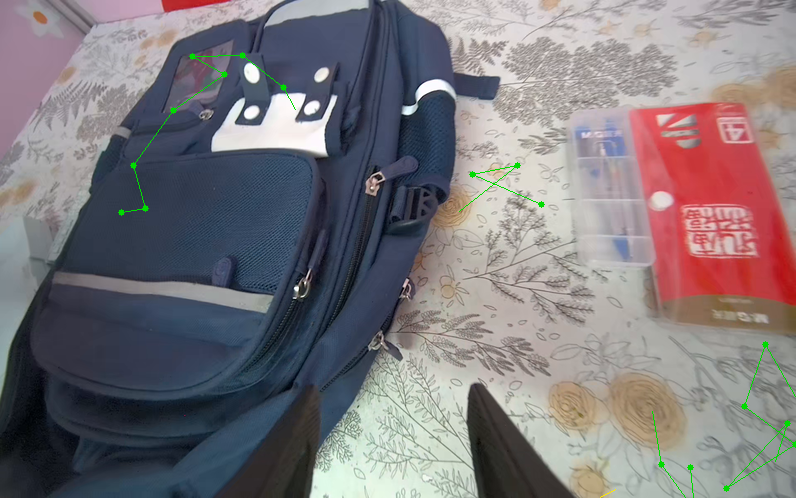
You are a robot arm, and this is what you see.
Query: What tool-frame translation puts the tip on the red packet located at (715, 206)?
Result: 22.6 cm right, then 2.1 cm up, then 12.0 cm forward
